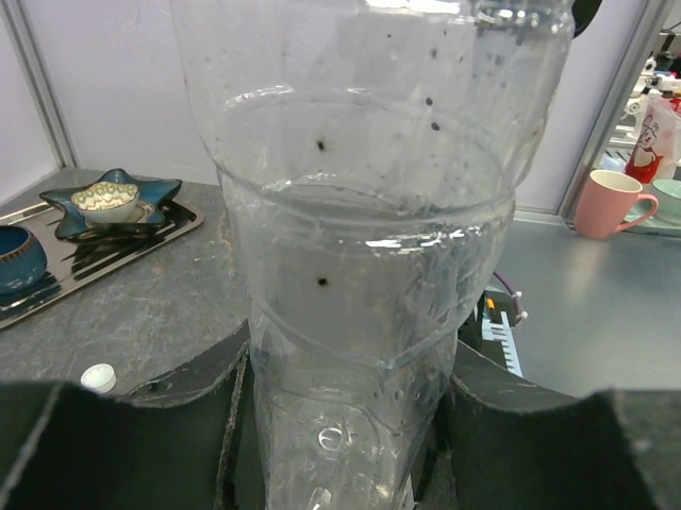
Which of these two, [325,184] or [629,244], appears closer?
[325,184]

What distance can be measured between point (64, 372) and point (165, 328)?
11.1cm

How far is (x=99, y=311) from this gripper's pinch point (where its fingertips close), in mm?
493

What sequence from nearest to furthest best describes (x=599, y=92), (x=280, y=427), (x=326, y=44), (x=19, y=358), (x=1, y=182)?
(x=326, y=44)
(x=280, y=427)
(x=19, y=358)
(x=599, y=92)
(x=1, y=182)

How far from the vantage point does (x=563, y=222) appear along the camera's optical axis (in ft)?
2.583

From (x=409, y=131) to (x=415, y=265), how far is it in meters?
0.023

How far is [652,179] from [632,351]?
0.509 meters

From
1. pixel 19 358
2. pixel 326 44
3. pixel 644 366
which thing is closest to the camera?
pixel 326 44

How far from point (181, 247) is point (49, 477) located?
0.653 m

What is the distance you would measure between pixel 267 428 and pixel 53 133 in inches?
37.86

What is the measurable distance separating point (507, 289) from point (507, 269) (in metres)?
0.054

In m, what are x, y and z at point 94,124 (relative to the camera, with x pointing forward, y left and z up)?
(0.818, 0.500, 0.261)

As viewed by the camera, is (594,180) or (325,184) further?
(594,180)

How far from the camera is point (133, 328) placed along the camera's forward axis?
1.667 ft

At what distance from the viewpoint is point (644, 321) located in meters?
0.582

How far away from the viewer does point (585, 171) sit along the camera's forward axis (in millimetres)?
747

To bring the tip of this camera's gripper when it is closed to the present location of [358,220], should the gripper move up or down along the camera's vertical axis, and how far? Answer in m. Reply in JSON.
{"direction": "up", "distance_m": 0.025}

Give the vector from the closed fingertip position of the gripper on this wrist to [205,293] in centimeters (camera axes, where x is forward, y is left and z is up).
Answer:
(41.9, 19.0, -3.2)

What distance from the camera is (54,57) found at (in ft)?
2.464

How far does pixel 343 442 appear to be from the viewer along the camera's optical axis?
0.303 feet

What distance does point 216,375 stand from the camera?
0.083 meters

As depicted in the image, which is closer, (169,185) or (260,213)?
(260,213)

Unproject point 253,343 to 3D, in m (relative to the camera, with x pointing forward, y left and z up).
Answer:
(0.100, 0.022, -0.021)

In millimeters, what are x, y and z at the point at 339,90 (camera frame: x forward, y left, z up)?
(62, 1, 25)

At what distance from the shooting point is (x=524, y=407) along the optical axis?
0.060 meters

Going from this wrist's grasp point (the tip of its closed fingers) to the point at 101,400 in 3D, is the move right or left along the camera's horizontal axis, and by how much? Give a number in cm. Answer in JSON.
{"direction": "left", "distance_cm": 2.3}

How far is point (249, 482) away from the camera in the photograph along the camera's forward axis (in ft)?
0.311
